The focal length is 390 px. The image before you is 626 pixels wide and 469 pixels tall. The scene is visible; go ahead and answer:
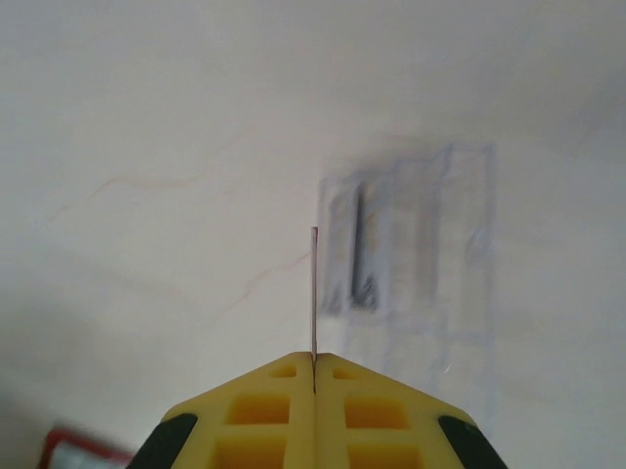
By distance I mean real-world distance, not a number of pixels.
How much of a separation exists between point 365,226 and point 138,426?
0.24 m

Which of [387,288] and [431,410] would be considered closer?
[431,410]

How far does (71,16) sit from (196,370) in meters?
0.35

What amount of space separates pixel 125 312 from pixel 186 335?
5.8 centimetres

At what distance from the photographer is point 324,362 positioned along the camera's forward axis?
0.08m

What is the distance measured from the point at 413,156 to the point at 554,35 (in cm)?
14.3

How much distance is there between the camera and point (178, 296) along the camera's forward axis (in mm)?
315

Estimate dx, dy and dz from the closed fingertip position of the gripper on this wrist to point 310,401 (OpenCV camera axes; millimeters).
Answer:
(-1, -4, -27)

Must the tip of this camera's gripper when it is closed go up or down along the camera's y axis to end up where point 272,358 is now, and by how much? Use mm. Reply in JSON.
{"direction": "down", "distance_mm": 62}

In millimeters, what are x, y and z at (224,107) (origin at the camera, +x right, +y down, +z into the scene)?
(-74, -108, 328)

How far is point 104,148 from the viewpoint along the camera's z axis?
340 millimetres

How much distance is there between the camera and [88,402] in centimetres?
31.6

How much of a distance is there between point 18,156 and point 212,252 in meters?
0.21

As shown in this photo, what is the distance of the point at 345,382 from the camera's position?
0.243 ft

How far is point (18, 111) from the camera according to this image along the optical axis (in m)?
0.36

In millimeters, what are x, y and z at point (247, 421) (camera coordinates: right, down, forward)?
(-12, 36, 73)

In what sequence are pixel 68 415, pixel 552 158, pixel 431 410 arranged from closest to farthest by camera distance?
pixel 431 410
pixel 552 158
pixel 68 415

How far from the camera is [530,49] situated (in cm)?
29.6

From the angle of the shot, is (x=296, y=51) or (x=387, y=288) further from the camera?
(x=296, y=51)

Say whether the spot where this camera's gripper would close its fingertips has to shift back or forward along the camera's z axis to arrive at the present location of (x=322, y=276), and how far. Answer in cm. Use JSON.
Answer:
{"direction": "forward", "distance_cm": 20.5}

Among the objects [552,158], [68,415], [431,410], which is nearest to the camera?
[431,410]

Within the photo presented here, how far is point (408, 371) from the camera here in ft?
0.93

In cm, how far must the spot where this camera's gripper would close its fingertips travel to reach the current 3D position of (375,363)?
20.8

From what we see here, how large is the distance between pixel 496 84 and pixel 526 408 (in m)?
0.24

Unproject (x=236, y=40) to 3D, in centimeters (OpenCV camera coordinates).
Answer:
(-6.5, -16.9, 33.3)

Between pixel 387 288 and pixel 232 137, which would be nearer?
pixel 387 288

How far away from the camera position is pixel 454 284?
28.4 cm
